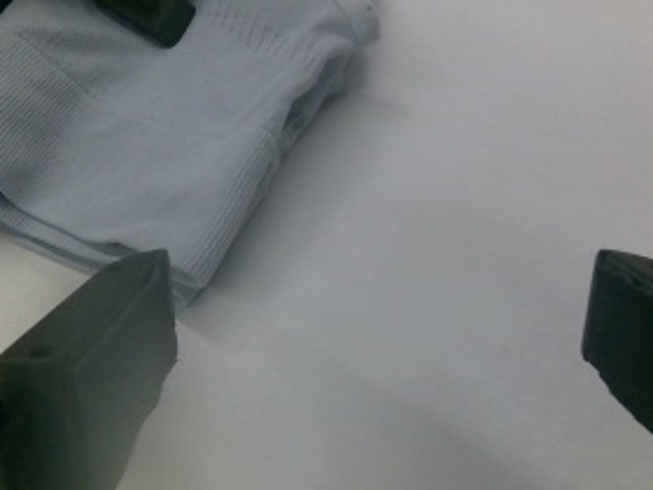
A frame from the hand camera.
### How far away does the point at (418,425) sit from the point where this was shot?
~14.3 cm

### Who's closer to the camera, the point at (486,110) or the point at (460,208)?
The point at (460,208)

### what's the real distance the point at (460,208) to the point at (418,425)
~8.6 cm

